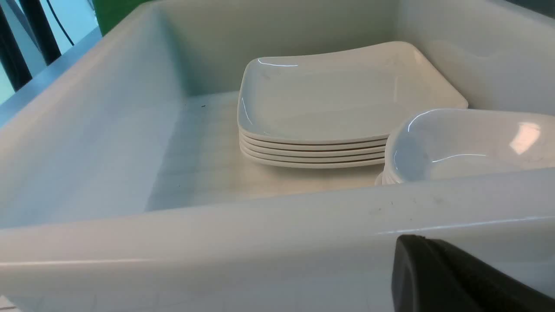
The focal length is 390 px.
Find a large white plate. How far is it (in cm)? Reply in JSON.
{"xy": [336, 98], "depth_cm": 45.3}
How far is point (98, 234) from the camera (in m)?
0.150
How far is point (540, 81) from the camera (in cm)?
29.8
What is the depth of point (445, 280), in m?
0.089
